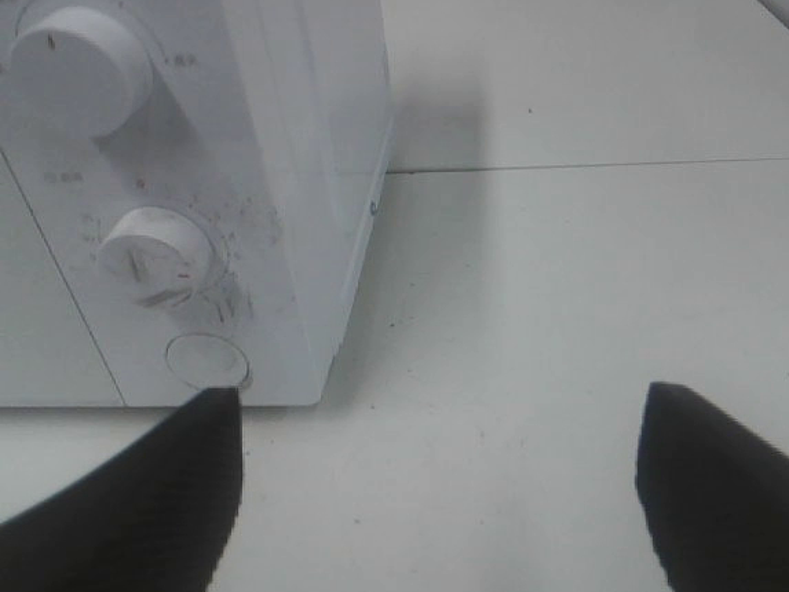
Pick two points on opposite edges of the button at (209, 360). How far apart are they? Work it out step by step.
True size: about 3.6 cm
Edges: (165, 360), (247, 360)
Apparent size = 247 - 165 = 82 px
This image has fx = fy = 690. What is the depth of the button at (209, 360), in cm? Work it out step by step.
Distance from the camera = focal length * true size / apparent size = 690 * 3.6 / 82 = 30.3 cm
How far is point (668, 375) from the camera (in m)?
0.344
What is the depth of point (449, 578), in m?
0.262
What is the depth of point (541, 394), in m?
0.337
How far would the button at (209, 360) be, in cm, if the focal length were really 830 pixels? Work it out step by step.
Distance from the camera = focal length * true size / apparent size = 830 * 3.6 / 82 = 36.4 cm
